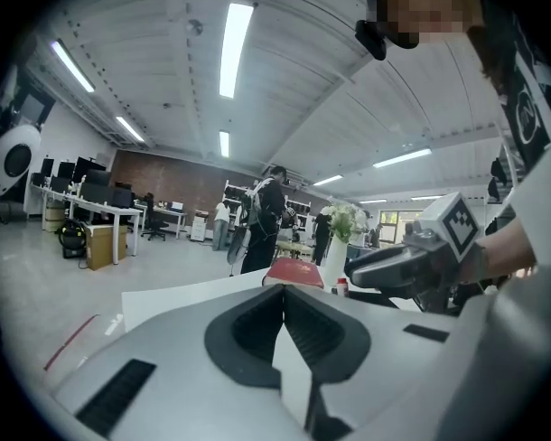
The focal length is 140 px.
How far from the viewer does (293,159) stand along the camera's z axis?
374.1 cm

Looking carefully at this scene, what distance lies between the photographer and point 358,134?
2.108 m

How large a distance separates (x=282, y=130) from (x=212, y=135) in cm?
183.9

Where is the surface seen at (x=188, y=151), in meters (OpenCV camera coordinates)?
(-2.970, -2.334, 3.912)

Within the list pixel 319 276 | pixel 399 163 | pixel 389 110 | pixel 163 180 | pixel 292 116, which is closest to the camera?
pixel 319 276

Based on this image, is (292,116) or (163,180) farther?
(163,180)

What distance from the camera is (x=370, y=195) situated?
4551 mm

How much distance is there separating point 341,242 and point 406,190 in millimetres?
5269

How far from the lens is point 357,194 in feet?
15.805

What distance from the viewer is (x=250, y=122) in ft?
7.996

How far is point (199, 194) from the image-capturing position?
4.147 metres

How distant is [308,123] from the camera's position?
2.018 meters

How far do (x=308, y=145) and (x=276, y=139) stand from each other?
766 millimetres

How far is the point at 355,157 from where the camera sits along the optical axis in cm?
290.6

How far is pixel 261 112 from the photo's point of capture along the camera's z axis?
2117 millimetres

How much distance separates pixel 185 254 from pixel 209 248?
2.939 feet

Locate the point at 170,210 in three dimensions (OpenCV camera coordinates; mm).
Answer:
(-3337, -324, 3737)

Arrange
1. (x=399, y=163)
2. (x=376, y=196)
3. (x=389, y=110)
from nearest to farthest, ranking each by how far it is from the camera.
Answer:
(x=389, y=110) → (x=399, y=163) → (x=376, y=196)

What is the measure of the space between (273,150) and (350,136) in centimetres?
201.3

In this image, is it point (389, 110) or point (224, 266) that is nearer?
point (389, 110)

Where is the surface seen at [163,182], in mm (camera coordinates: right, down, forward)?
(-3675, -1214, 3674)

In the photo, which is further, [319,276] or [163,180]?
[163,180]

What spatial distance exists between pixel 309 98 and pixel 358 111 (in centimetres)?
80.0
